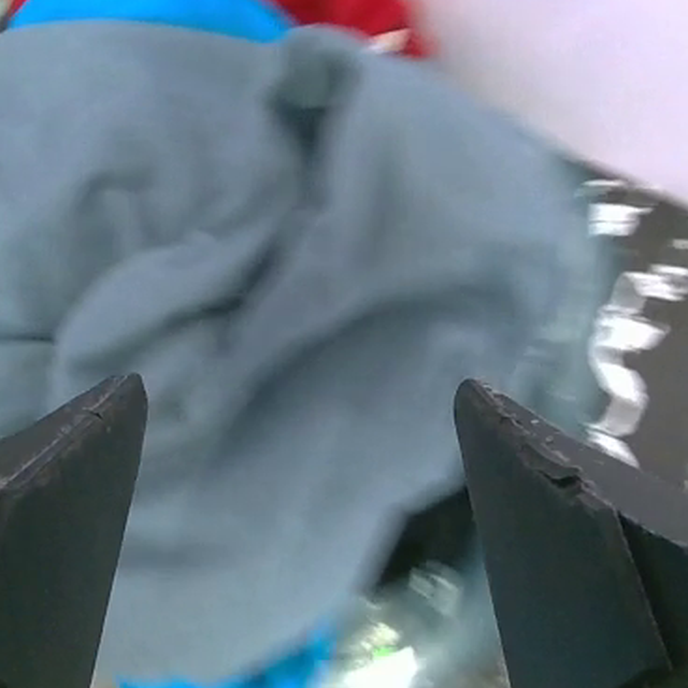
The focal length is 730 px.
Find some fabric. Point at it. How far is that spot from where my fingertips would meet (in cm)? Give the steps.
Where the fingertips would meet: at (300, 402), depth ≈ 14.9 cm
Fabric: at (92, 225), depth ≈ 23.1 cm
Ahead = object depth - fingertip depth = 23.1 - 14.9 = 8.2 cm
Right of the fingertips ≈ -6.7 cm
Down from the fingertips ≈ -4.6 cm
Distance = √(ahead² + right² + down²) = √(8.2² + (-6.7)² + (-4.6)²) = 11.5 cm
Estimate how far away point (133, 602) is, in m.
0.21
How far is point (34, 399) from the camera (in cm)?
22.5
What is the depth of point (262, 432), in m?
0.21
